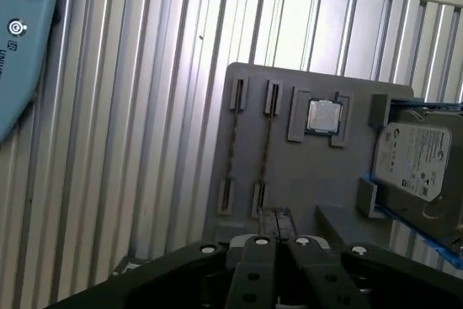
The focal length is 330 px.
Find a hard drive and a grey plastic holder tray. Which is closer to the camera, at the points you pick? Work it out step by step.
Hard drive: at (433, 178), depth ~ 25.7 cm
Grey plastic holder tray: at (313, 171), depth ~ 36.3 cm
Comparison: 25.7 < 36.3
Closer: hard drive
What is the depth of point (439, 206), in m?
0.246
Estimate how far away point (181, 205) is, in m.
0.372
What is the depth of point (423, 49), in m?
0.364
